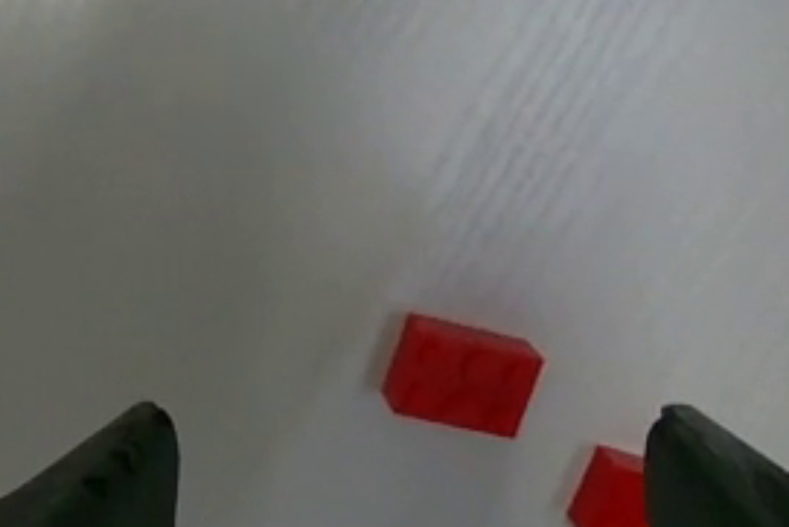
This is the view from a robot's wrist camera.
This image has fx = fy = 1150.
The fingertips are 5.1 cm off the table.
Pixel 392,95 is 0.0 cm above the table.
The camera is 18.3 cm above the table.
